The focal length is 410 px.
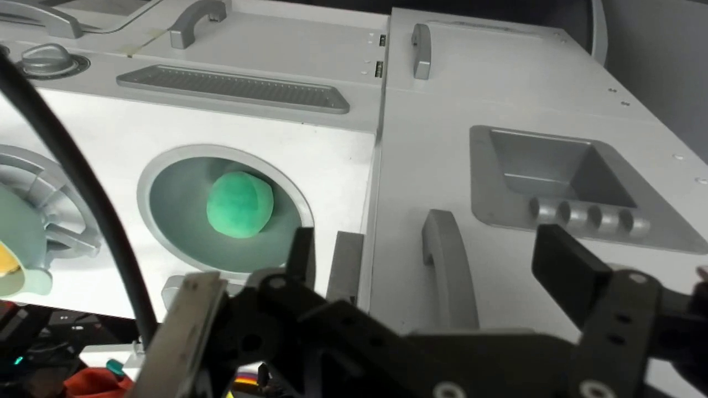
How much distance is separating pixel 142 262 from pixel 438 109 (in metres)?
0.334

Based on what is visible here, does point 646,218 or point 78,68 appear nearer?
point 646,218

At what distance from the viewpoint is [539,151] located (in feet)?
1.104

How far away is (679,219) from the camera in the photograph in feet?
0.833

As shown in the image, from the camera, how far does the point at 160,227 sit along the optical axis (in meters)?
0.389

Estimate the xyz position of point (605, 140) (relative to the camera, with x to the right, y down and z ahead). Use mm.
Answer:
(209, -49, 337)

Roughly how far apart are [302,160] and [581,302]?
0.237 metres

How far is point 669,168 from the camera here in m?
0.306

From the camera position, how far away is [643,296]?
99 millimetres

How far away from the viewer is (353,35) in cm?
49.3

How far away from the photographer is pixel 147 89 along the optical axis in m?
0.327

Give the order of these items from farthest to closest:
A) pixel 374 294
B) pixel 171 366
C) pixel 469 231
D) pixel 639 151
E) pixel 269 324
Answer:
pixel 639 151 > pixel 469 231 > pixel 374 294 > pixel 269 324 > pixel 171 366

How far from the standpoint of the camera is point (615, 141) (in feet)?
1.104

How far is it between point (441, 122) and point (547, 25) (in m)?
0.419

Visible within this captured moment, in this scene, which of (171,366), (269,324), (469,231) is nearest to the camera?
(171,366)

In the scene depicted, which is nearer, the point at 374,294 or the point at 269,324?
the point at 269,324

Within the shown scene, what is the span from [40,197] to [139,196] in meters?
0.079

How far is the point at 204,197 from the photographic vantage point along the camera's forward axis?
40.2 cm

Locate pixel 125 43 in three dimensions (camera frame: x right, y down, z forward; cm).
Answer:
(-22.4, -15.3, 39.9)

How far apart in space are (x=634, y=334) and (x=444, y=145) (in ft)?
0.763

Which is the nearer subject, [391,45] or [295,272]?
[295,272]

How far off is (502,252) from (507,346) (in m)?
0.137

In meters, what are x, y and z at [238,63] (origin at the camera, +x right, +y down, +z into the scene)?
(-0.110, -0.129, 0.387)
